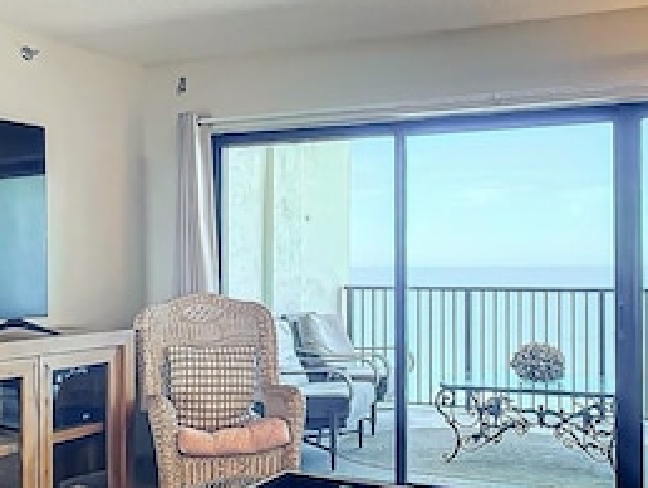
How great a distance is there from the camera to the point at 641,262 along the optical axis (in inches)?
151

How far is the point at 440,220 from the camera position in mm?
4514

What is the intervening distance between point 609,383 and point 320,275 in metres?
2.14

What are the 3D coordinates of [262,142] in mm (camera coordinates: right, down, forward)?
(-353, -596, 4867)

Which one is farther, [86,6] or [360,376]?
[360,376]

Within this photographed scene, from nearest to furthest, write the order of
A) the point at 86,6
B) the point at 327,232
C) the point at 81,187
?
1. the point at 86,6
2. the point at 81,187
3. the point at 327,232

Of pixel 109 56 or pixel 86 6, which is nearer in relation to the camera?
pixel 86 6

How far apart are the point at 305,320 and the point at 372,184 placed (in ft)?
3.09

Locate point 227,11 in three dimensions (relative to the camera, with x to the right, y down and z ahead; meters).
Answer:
(-0.45, -1.09, 3.91)

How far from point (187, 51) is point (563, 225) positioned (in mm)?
2289

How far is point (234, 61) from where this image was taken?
476cm

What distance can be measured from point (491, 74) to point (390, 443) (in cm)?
225

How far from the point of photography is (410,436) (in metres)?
4.61

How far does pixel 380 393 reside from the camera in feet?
16.2

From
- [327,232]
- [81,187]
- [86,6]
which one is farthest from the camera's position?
[327,232]

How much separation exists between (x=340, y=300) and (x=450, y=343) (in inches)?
33.1

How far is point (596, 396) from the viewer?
4.08 m

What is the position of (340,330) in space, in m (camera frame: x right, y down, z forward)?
(0.11, 0.54, 5.12)

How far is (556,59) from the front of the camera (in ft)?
12.9

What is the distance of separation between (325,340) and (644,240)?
198 cm

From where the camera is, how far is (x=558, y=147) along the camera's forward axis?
4.13 metres

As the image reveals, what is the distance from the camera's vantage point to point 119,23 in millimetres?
4144
